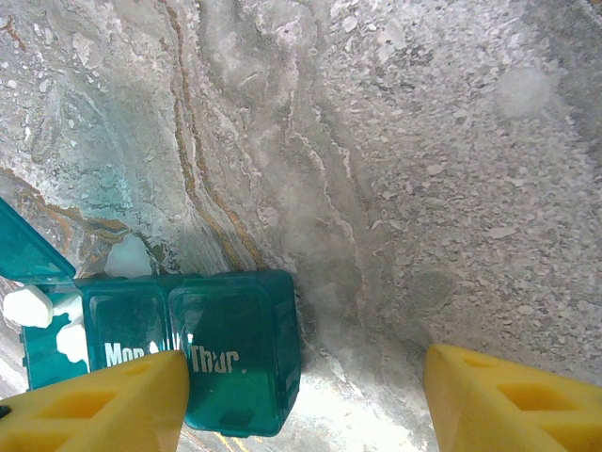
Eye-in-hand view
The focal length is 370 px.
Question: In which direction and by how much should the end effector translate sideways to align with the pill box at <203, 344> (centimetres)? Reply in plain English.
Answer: From here, 2.5 cm to the left.

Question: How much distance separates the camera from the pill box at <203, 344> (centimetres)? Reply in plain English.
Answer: 9.0 cm, roughly.

